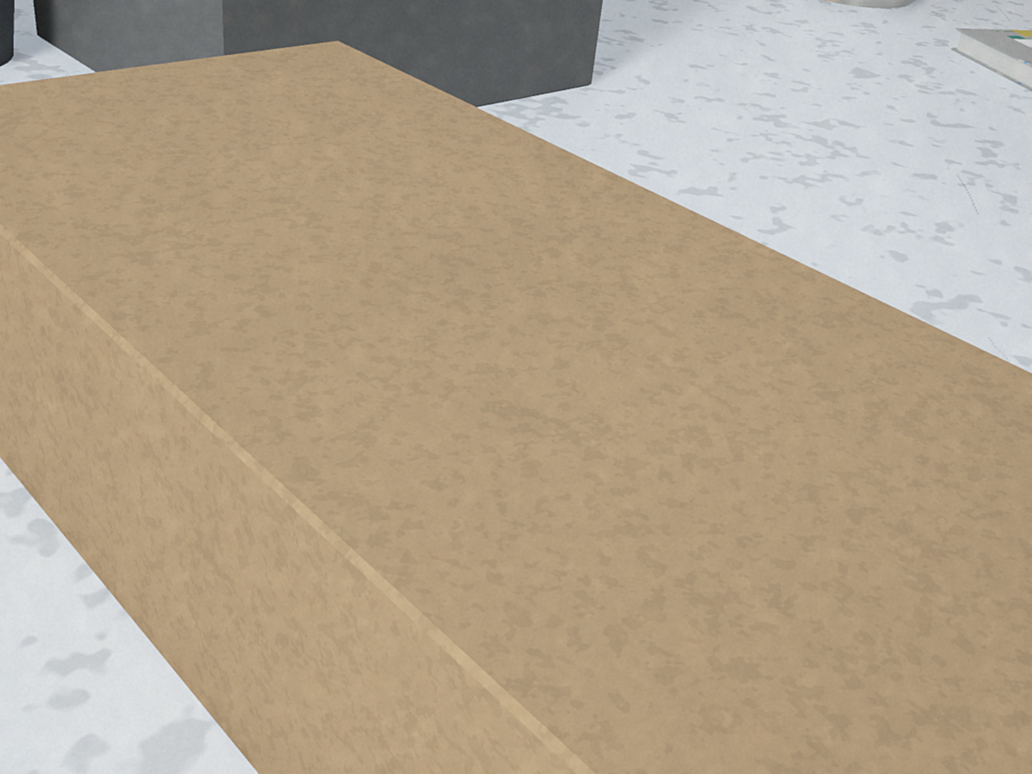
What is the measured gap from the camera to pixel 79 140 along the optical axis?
0.208 meters

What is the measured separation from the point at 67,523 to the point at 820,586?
128 mm

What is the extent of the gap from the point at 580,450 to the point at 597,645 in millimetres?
33

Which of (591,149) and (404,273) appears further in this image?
(591,149)

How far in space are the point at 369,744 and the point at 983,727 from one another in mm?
64

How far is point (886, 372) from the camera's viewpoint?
166mm

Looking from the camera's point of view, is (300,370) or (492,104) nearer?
(300,370)

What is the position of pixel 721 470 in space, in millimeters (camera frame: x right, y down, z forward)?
(25, 10, 141)

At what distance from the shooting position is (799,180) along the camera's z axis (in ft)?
1.247

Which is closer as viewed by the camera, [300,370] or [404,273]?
[300,370]

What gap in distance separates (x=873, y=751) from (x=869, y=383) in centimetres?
6.8

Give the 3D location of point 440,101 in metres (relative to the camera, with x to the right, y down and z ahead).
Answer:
(-0.016, -0.060, 0.246)

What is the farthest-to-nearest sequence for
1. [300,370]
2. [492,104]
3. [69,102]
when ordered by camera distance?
1. [492,104]
2. [69,102]
3. [300,370]

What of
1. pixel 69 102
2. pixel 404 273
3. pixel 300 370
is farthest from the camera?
pixel 69 102

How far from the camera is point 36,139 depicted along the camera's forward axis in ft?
0.677

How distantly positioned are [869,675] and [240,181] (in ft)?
0.442

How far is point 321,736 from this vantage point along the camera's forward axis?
0.140m

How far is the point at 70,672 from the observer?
6.82 inches

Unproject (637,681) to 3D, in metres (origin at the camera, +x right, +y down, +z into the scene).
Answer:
(0.011, 0.028, 0.110)

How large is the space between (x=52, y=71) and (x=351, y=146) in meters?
0.226

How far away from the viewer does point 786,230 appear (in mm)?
343

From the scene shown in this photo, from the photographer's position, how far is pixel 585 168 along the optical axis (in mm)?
222

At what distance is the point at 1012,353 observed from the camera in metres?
0.291
